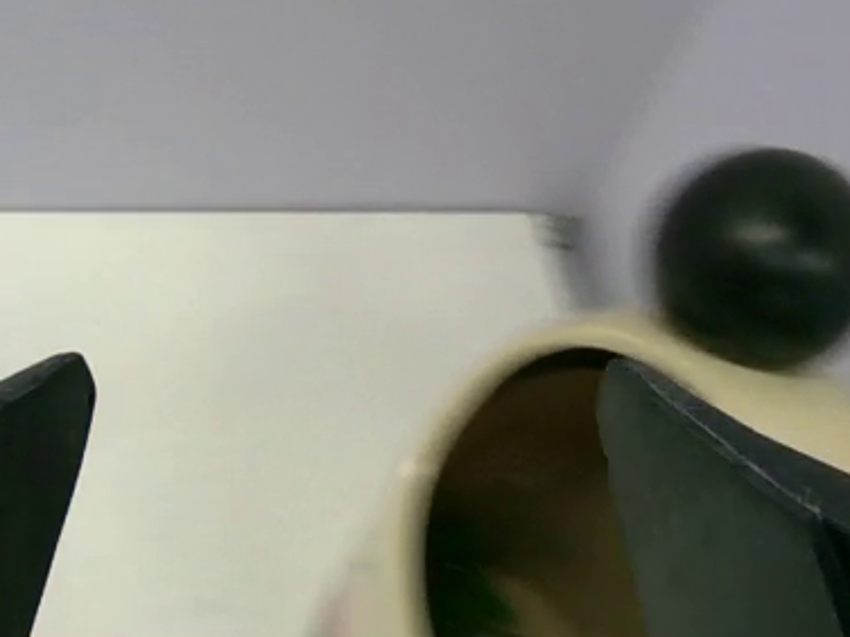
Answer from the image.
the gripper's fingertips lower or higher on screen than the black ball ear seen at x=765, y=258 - lower
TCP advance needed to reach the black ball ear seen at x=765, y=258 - 9.0 cm
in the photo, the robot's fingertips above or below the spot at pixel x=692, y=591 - above
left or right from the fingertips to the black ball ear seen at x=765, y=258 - right
